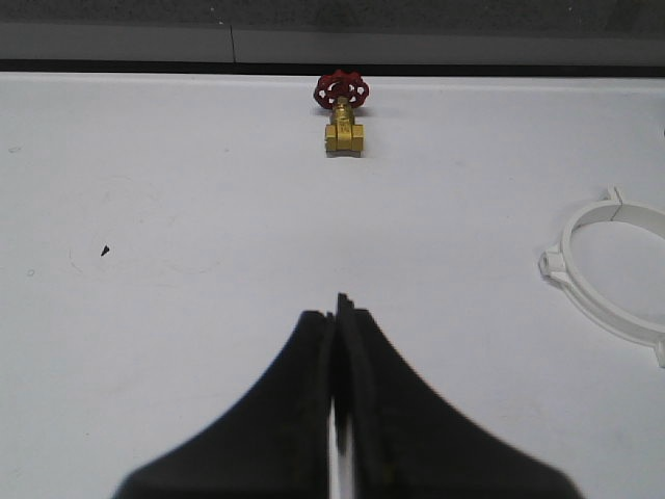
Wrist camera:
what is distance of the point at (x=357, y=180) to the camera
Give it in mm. 447
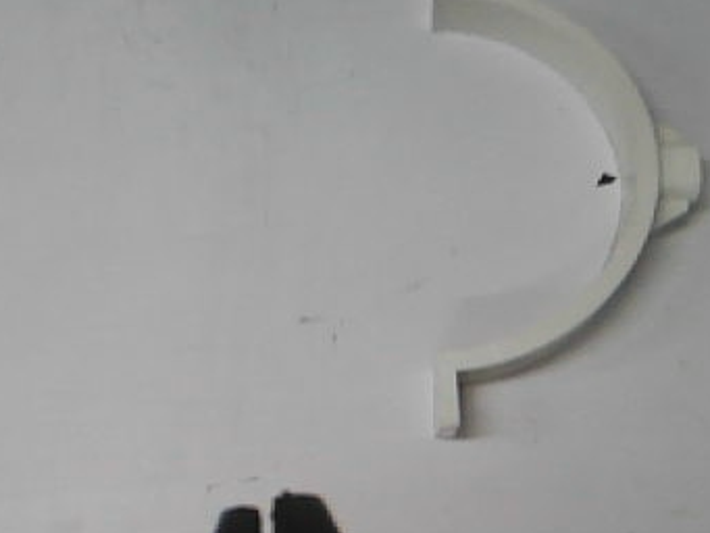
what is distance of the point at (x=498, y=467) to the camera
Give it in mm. 286
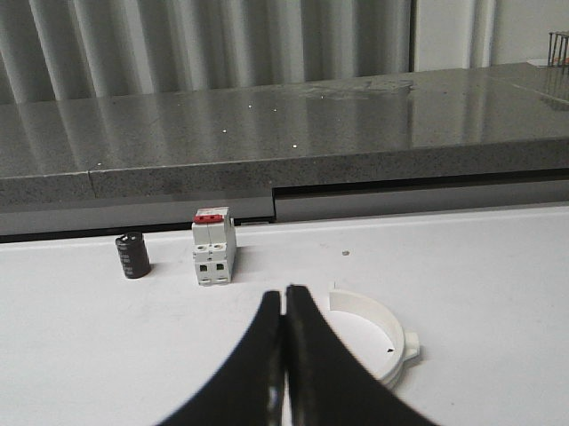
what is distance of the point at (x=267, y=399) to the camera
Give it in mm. 67
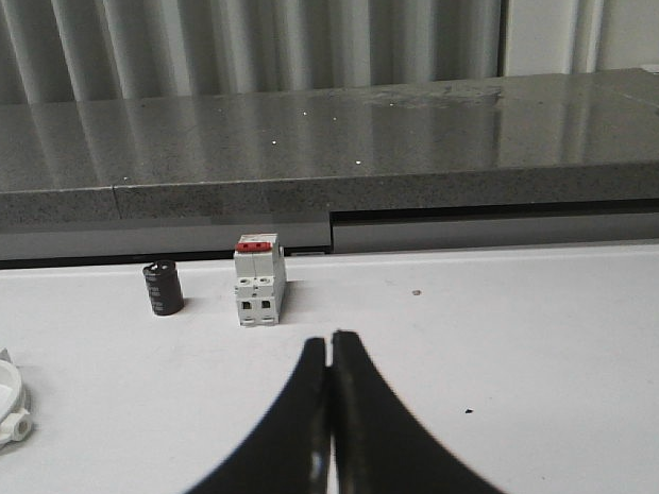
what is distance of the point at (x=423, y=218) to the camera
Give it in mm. 592
